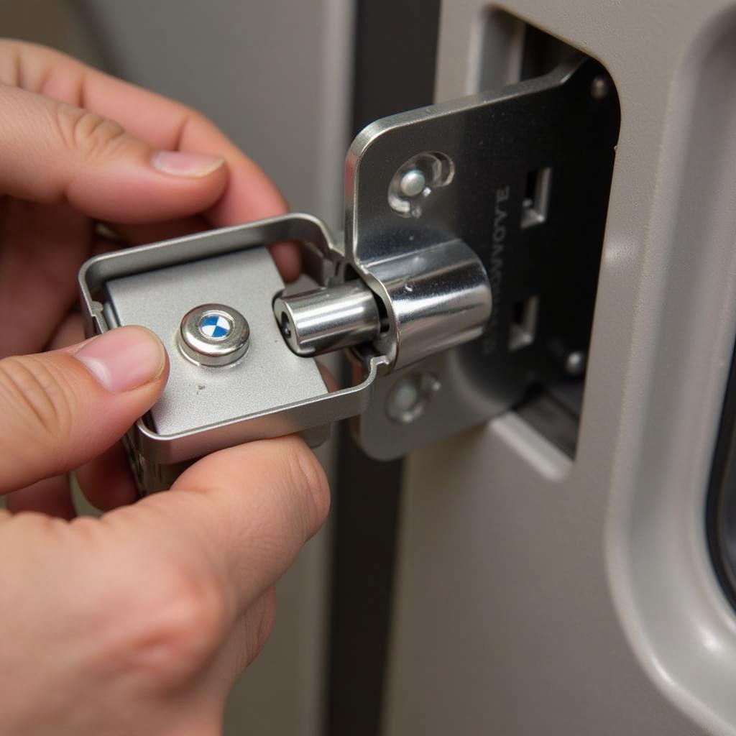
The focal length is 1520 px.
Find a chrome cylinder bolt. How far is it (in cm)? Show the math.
Pixel: (328, 318)
Opposite edges: (279, 325), (377, 310)
Size in the image = √((377 - 279)² + (325 - 310)²) = 99 px
Real size ≈ 1.8 cm
Distance = focal length × real size / size in the image = 1520 × 1.8 / 99 = 27.6 cm
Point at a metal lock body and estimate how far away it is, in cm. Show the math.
Pixel: (374, 282)
Opposite edges: (131, 433), (613, 150)
Size in the image = √((613 - 131)² + (433 - 150)²) = 559 px
Real size ≈ 10.5 cm
Distance = focal length × real size / size in the image = 1520 × 10.5 / 559 = 28.6 cm
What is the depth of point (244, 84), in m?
0.354
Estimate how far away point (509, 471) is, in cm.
31.7
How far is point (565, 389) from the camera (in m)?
0.327
